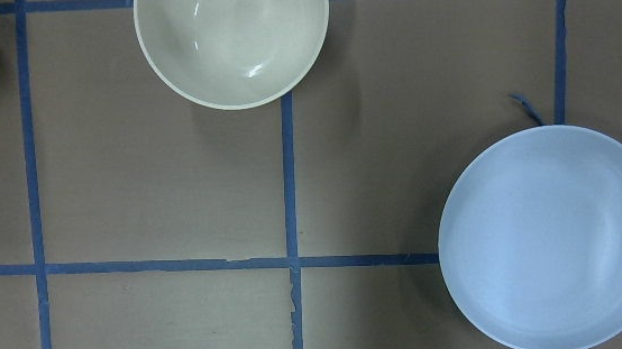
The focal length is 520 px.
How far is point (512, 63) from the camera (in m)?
0.468
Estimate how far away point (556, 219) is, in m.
0.479
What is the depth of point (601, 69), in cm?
46.7
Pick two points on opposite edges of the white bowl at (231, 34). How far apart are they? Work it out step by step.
True size ~ 14.4 cm
Opposite edges: (137, 36), (323, 36)
Size in pixels = 323 - 137 = 186 px
